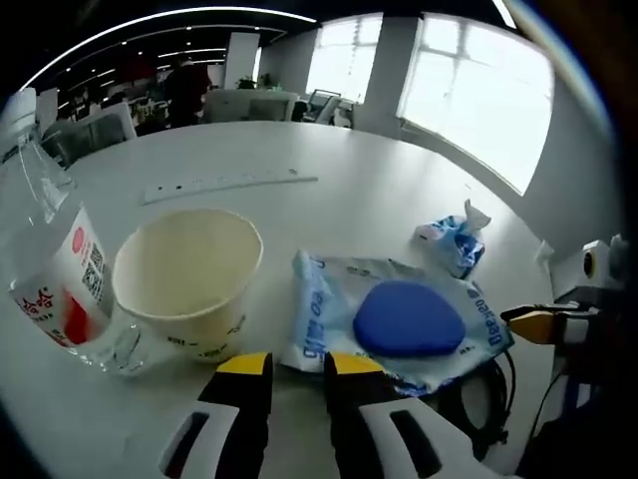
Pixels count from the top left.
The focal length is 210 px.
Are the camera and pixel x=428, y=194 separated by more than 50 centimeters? No.
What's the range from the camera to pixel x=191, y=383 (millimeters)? 104
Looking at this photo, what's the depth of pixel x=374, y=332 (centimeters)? 13.4
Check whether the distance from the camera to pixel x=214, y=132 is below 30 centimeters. No.
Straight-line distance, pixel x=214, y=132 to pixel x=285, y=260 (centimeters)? 51.5
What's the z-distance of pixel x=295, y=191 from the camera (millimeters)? 279
